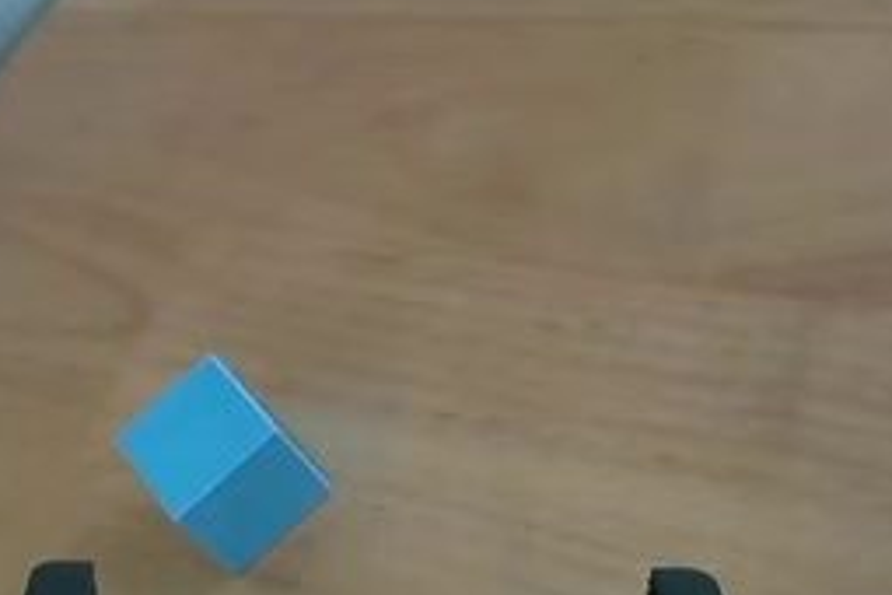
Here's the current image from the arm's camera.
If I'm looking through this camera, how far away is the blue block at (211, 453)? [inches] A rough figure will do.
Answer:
12 inches.
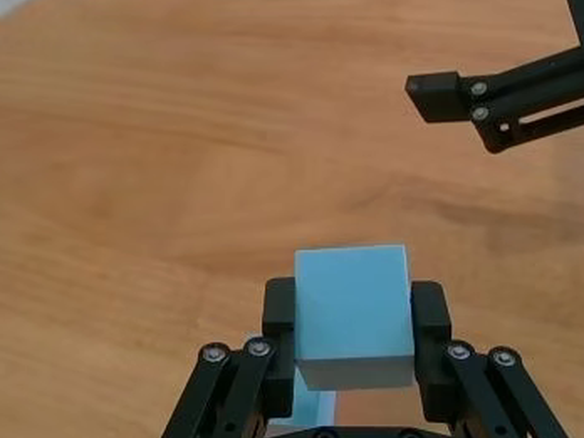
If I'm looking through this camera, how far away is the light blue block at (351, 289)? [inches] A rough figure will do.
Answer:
7 inches.
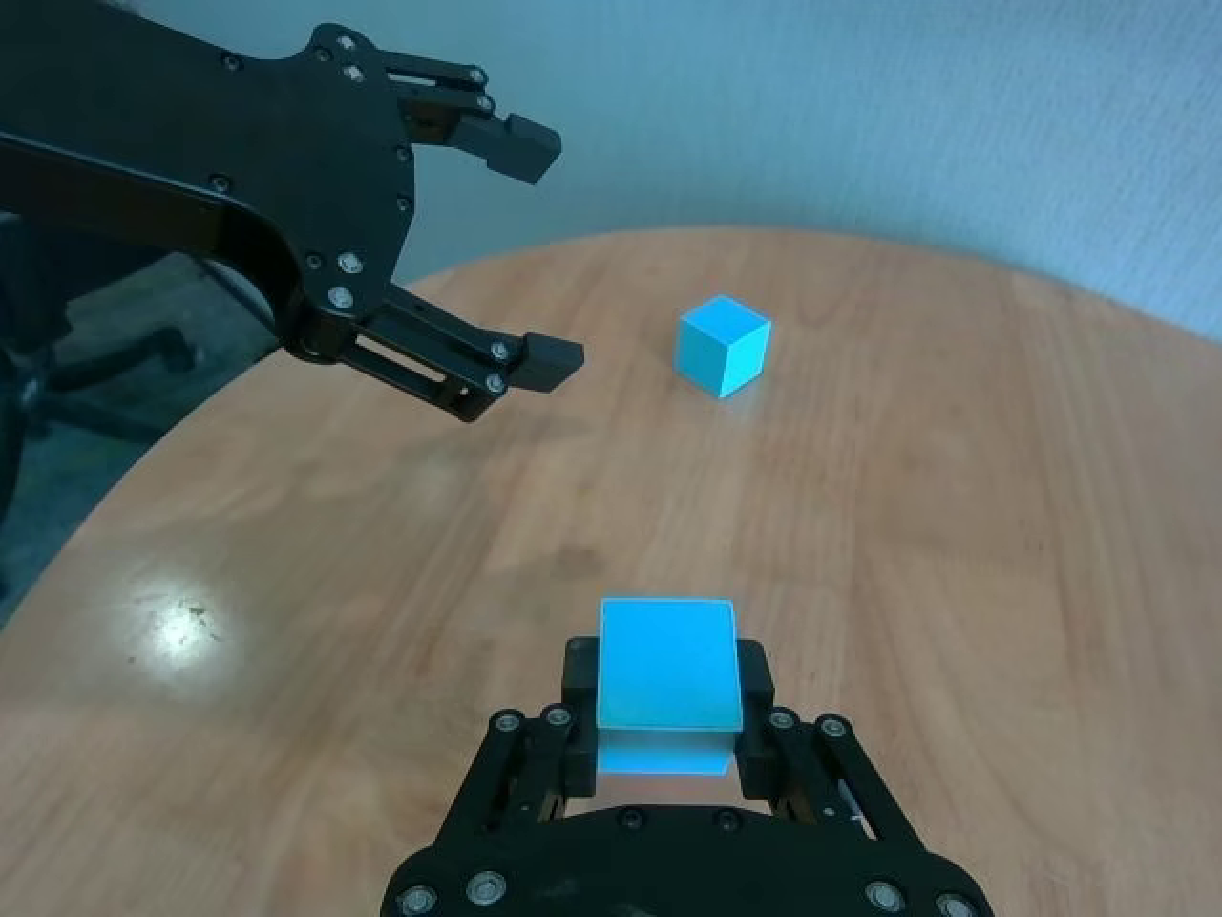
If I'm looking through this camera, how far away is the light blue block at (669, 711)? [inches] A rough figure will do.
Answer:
6 inches.
